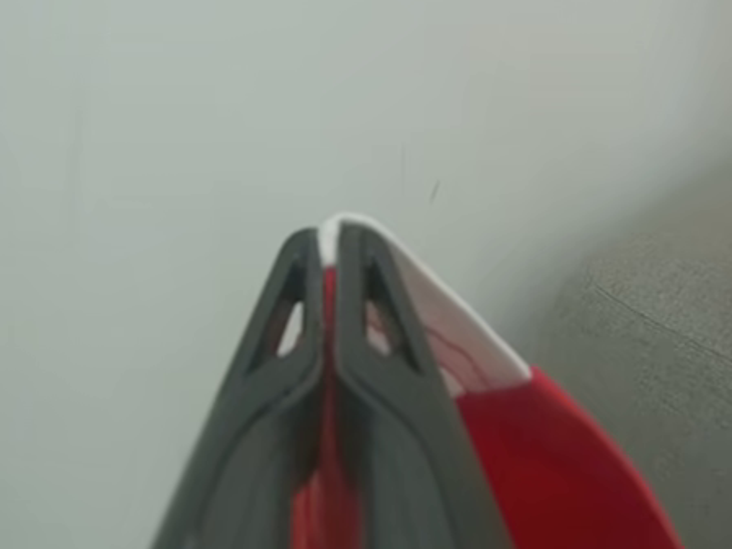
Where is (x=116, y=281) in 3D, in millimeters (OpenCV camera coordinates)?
(-161, 4, 500)

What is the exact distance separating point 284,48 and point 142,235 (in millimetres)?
154

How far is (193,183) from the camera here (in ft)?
1.665

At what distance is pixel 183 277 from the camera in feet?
1.739

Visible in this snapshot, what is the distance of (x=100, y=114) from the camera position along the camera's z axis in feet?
1.485

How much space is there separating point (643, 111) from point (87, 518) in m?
0.615

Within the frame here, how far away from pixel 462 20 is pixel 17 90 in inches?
13.04

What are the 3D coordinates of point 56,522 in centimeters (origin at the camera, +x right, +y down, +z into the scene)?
(-21.6, 17.3, 54.4)

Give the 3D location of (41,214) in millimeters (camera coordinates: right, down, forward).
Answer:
(-192, -36, 454)

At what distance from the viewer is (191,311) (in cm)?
54.6

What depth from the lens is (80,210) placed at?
0.469m

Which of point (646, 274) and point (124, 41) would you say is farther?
point (646, 274)

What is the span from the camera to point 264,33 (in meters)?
0.498

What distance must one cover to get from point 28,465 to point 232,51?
0.995 feet

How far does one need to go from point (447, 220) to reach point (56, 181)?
33.0 cm

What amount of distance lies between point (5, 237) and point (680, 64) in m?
0.645

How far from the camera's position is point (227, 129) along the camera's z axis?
1.669 ft

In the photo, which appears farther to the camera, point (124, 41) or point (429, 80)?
point (429, 80)

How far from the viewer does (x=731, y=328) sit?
50.0cm

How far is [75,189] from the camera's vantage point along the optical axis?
46.1 centimetres
